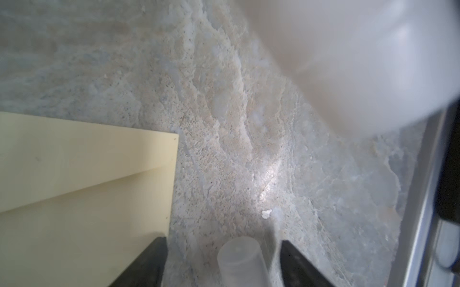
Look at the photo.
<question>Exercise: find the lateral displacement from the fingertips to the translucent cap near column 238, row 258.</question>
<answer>Measured sideways from the fingers, the position of the translucent cap near column 238, row 258 is 11 millimeters right.</answer>
